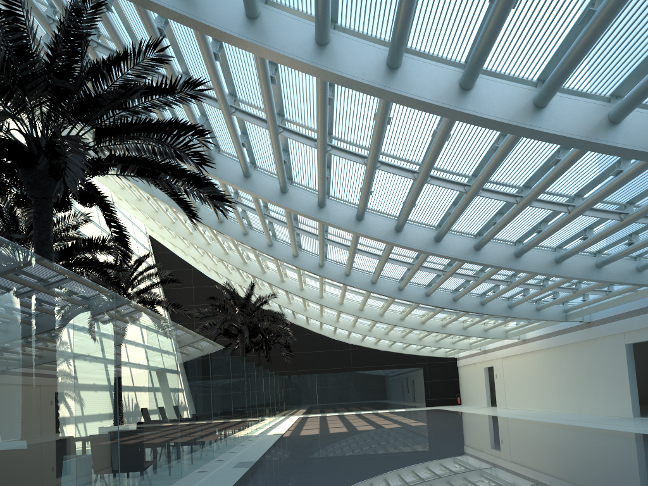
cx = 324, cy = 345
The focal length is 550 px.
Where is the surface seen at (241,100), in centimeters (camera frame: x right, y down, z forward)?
(-153, -453, 1020)

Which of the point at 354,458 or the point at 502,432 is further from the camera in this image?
the point at 502,432

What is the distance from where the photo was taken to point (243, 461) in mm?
11565

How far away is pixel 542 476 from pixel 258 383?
15.1 meters

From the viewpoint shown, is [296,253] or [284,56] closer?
[284,56]

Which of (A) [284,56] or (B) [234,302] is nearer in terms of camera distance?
(A) [284,56]

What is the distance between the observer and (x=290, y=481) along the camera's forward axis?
8518 mm

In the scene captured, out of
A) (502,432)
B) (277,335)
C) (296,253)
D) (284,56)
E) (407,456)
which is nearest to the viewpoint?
(284,56)

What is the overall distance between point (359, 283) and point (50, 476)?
15.0m

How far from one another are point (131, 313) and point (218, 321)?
62.6 ft

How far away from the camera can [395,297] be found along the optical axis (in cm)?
1902

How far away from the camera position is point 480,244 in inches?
496

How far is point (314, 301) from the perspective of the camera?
82.5 ft

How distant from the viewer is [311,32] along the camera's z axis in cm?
701

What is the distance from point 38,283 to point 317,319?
26.4 meters

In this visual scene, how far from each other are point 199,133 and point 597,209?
23.3 feet

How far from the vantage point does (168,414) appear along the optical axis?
8743mm

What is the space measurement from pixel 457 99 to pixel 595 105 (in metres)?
1.73

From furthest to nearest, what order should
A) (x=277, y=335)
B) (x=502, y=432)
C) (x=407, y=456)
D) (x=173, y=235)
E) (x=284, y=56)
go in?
(x=277, y=335)
(x=173, y=235)
(x=502, y=432)
(x=407, y=456)
(x=284, y=56)

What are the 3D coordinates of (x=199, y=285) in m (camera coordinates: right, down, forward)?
(-8.62, -4.13, 38.04)

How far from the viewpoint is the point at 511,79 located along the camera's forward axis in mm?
7097

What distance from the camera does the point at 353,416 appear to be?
31.4 m

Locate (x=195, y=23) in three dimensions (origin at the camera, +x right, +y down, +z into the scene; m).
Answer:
(-1.65, -4.14, 7.09)
